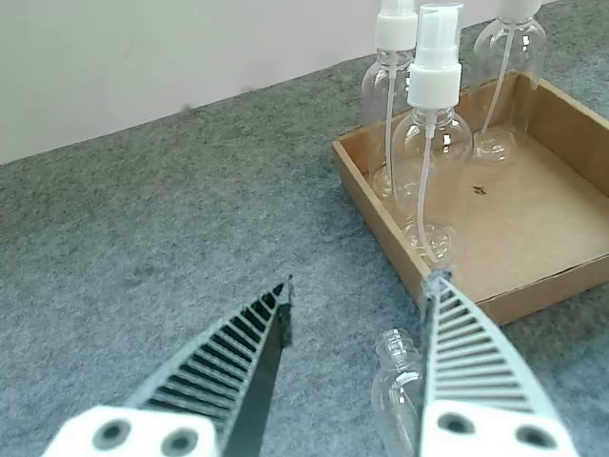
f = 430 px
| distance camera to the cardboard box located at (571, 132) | 28.8 centimetres |
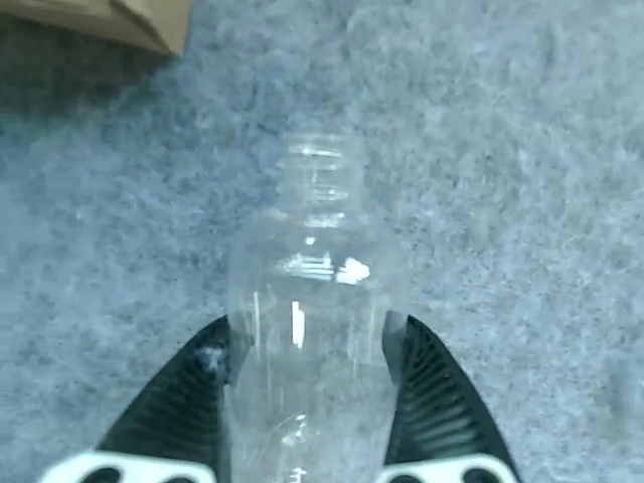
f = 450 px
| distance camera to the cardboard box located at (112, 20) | 8.7 centimetres |
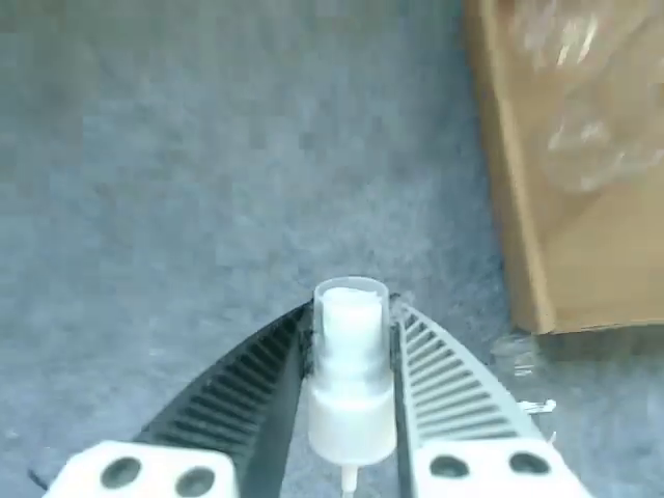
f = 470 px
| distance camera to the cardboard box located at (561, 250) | 21.5 centimetres |
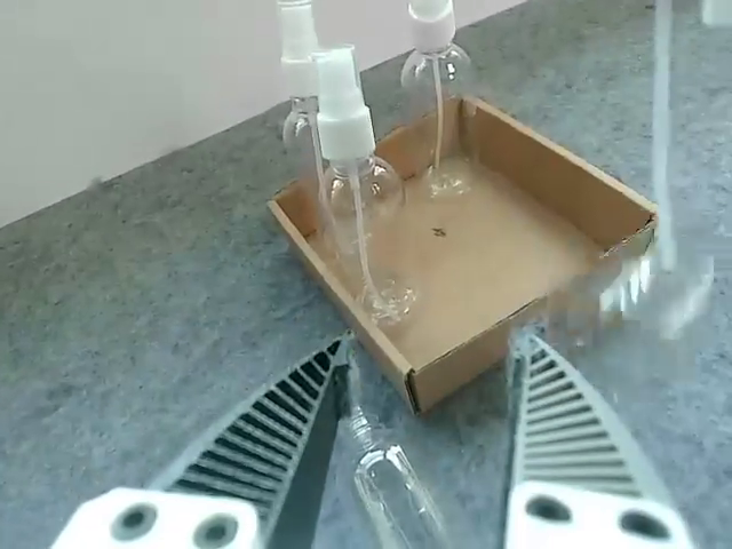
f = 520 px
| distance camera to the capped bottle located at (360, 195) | 23.1 centimetres |
